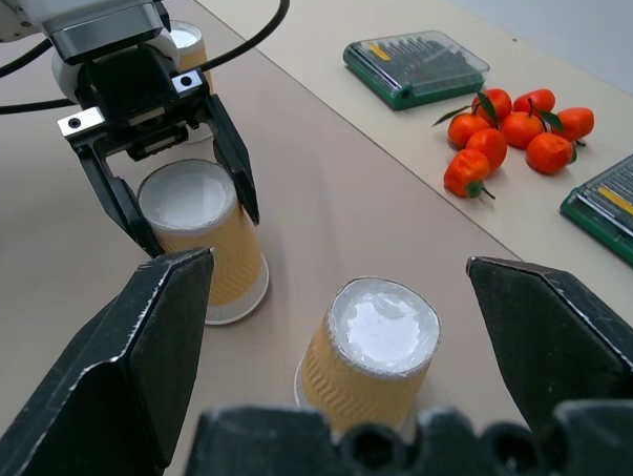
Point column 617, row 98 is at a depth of 555 millimeters.
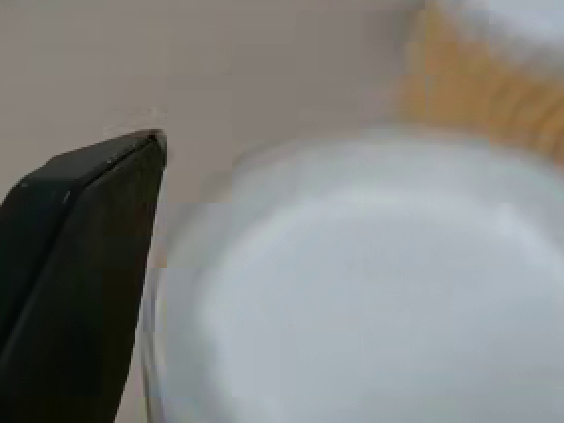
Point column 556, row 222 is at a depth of 86 millimeters.
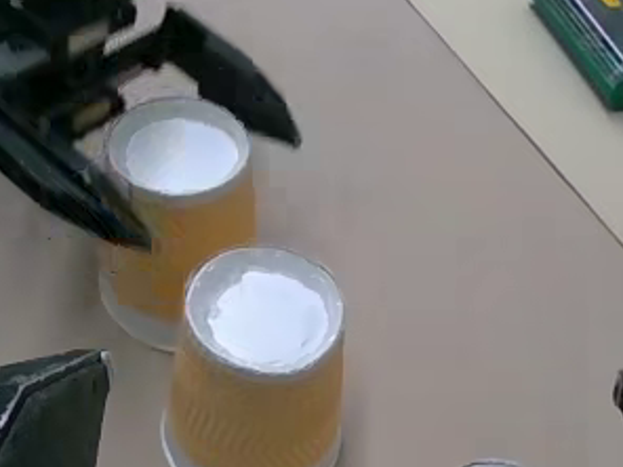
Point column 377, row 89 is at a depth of 488 millimeters.
